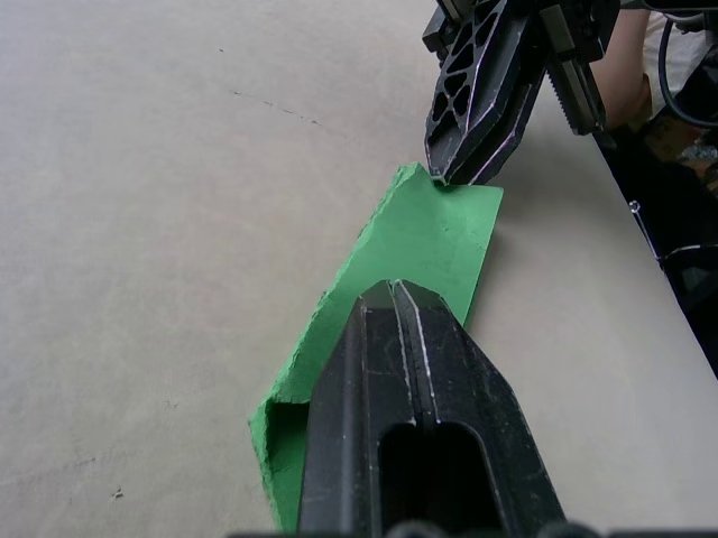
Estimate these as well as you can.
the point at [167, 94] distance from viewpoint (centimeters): 13.1
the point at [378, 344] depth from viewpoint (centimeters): 6.9
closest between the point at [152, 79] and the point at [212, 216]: point at [212, 216]
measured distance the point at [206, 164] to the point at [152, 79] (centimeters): 3.8
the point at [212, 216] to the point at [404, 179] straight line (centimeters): 6.0
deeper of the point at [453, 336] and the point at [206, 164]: point at [206, 164]
